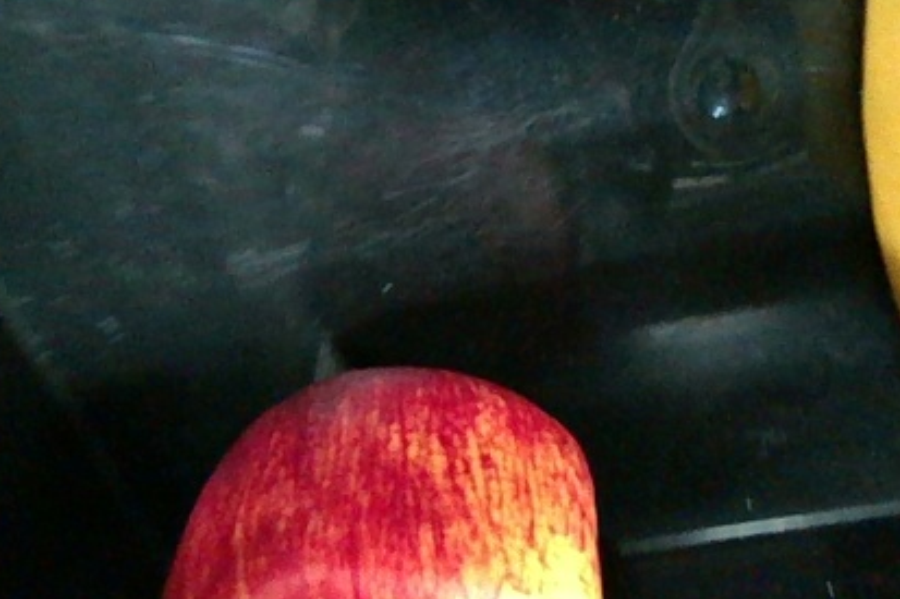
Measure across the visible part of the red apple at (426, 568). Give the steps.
Physical span ≈ 6.4 cm
Opposite edges: (173, 568), (600, 568)
Span in pixels = 600 - 173 = 427 px
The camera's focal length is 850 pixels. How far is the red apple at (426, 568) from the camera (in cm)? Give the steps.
Depth = focal length · physical span / span in pixels = 850 · 6.4 / 427 = 12.7 cm
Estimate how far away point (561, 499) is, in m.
0.133
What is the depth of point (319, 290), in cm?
16.7
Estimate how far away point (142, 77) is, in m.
0.145
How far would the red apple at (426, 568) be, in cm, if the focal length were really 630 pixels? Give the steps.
Depth = focal length · physical span / span in pixels = 630 · 6.4 / 427 = 9.4 cm
